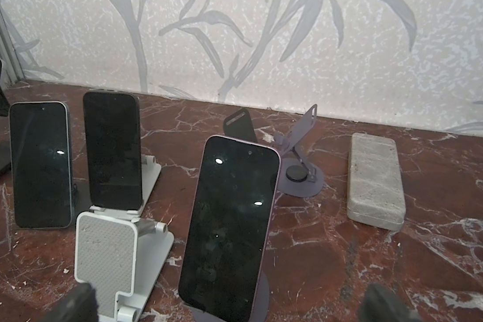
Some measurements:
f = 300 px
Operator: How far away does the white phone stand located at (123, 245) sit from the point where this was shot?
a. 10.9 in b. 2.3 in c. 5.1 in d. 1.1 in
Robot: a
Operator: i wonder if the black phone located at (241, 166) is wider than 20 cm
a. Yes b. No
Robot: b
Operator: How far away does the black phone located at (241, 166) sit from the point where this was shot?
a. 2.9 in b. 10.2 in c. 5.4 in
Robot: b
